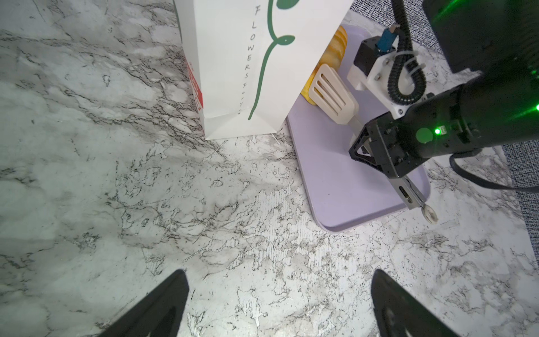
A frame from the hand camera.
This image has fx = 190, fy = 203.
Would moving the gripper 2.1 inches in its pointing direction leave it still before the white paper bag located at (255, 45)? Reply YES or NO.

YES

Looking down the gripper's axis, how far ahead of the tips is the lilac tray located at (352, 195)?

0.204 metres along the approach axis.

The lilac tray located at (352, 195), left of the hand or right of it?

right

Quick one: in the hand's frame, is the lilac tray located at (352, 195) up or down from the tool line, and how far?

Move 0.087 metres down.

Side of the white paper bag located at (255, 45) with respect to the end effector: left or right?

The answer is left.

